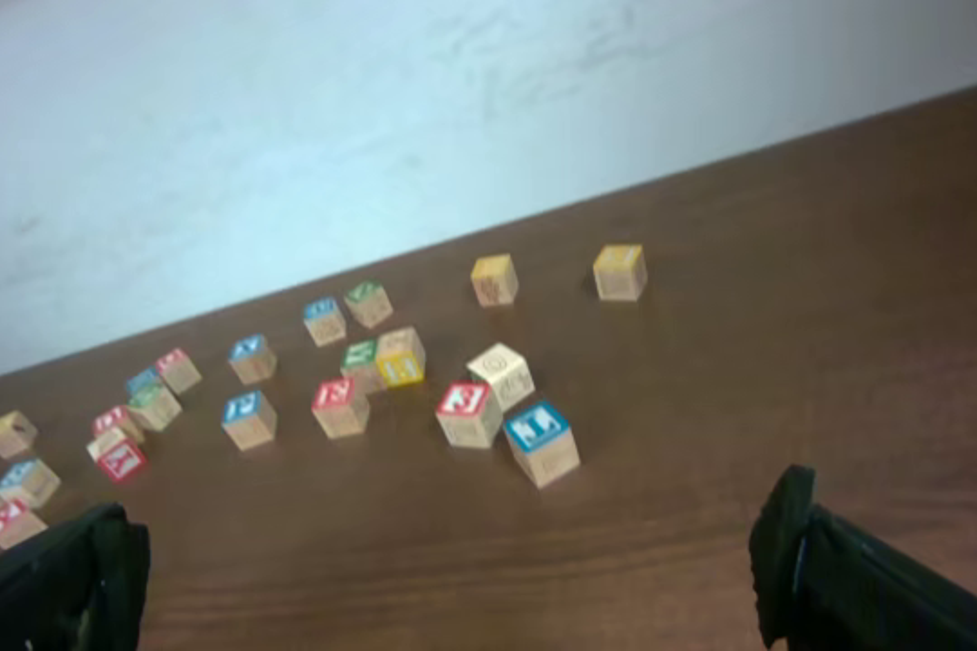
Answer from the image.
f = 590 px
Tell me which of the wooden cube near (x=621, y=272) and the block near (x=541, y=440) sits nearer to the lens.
block
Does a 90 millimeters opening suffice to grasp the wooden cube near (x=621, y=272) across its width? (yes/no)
yes
